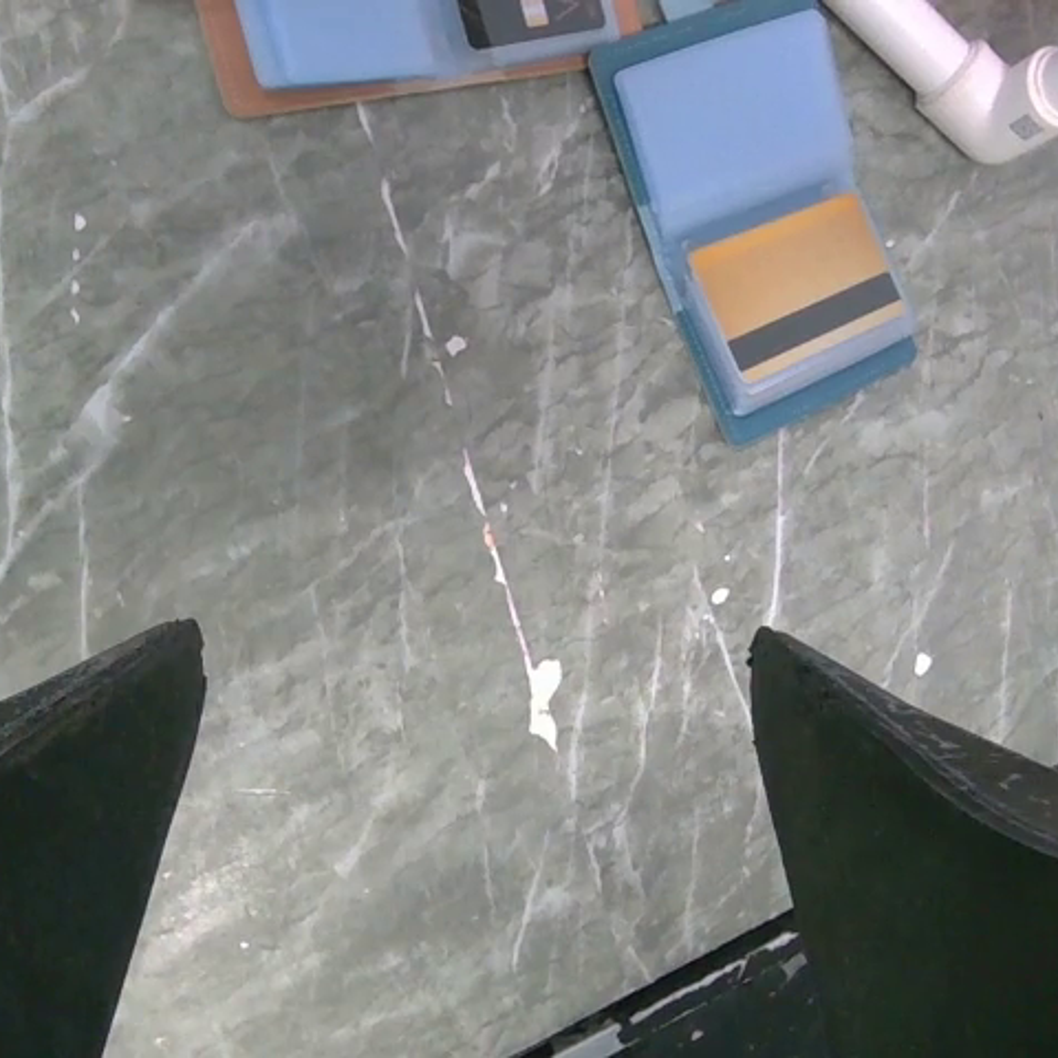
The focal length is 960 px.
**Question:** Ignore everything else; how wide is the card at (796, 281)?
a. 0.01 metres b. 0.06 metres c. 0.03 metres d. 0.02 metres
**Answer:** b.

